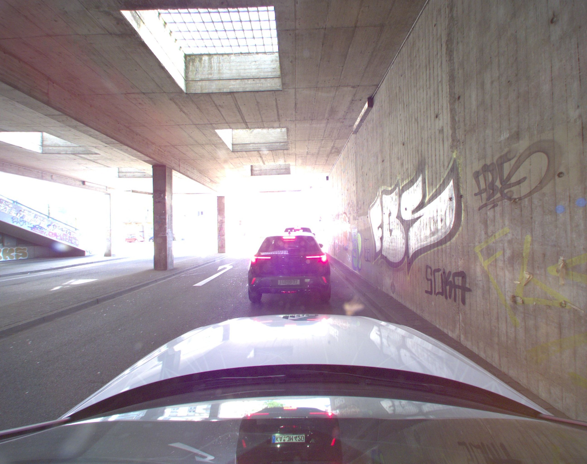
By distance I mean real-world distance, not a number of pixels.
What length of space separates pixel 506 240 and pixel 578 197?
2.18ft

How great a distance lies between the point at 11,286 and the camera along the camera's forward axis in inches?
267

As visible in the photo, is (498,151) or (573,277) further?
(498,151)

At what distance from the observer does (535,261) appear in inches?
74.6

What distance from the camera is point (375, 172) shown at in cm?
561

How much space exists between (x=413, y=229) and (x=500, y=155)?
180 centimetres

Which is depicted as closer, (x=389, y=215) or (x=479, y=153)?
(x=479, y=153)

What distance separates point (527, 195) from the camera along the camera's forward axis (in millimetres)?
1949

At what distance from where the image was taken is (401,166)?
13.9 ft

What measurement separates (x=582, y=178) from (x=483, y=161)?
2.97 ft

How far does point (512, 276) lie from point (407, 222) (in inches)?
79.4

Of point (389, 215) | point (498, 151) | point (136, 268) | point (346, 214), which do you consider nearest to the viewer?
point (498, 151)

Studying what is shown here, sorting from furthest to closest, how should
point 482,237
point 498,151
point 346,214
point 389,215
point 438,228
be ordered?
point 346,214 → point 389,215 → point 438,228 → point 482,237 → point 498,151

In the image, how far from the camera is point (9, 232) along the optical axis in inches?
492

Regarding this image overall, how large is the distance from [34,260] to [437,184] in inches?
804

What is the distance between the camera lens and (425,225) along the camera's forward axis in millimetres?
3499

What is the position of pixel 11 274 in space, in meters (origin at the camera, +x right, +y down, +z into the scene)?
(-12.18, 1.85, 9.34)

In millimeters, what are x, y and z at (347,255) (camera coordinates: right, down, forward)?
(2044, 1026, 9056)

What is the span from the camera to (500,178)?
2.19 metres

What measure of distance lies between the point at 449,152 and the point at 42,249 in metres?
22.3

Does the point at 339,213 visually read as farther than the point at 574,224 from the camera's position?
Yes

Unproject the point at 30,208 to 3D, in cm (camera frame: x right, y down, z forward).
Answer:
(-1521, -123, 1251)

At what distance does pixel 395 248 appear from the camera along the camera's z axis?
15.0 feet
